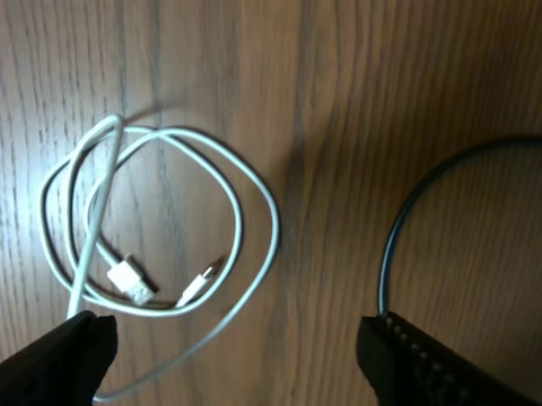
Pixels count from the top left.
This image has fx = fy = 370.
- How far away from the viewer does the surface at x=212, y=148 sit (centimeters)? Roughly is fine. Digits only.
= 18
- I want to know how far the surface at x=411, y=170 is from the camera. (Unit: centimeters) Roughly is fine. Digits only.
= 19
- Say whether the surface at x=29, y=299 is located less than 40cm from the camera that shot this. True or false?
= true
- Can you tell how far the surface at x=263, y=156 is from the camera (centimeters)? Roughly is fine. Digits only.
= 18
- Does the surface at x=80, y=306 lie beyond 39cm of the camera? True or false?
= false
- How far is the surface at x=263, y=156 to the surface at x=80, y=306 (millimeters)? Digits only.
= 132
